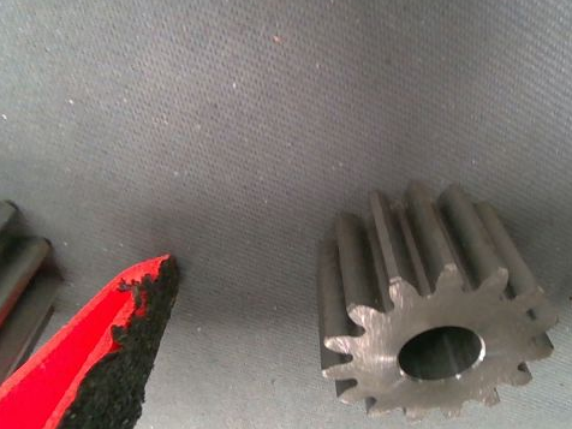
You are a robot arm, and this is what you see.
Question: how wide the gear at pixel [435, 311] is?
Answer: 4.0cm, roughly.

